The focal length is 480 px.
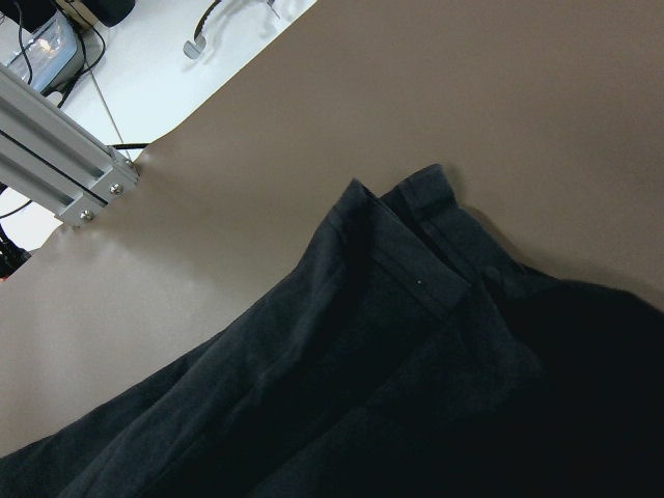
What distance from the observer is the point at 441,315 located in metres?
0.224

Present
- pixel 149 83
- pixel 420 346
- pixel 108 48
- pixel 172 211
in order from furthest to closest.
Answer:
pixel 108 48 → pixel 149 83 → pixel 172 211 → pixel 420 346

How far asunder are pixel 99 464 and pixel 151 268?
13.9cm

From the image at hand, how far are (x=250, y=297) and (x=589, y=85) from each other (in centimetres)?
22.1

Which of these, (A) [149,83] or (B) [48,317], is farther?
(A) [149,83]

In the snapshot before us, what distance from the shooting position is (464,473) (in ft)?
0.605

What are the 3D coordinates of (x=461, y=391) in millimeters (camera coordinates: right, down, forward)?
(53, 60, 200)

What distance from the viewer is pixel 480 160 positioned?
261 millimetres

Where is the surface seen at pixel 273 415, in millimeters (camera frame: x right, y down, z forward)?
(-28, 79, 227)

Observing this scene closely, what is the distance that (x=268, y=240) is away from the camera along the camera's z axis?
0.308 meters

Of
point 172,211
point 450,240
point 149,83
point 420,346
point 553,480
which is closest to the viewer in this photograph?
point 553,480

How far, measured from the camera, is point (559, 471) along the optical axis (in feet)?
0.570

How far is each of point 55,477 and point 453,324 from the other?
0.781ft

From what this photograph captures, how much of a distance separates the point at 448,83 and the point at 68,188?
292 millimetres

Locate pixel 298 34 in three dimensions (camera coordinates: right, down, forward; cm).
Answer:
(-2.9, -17.9, 40.4)

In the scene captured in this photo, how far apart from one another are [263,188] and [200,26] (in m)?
0.428

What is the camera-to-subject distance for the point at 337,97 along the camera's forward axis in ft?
1.127

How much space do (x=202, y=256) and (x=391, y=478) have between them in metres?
0.197

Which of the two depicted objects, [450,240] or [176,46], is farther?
[176,46]

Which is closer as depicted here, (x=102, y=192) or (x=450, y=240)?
(x=450, y=240)

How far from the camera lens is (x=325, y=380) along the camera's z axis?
0.228 meters

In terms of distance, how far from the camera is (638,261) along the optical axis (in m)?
0.200

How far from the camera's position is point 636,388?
6.97 inches
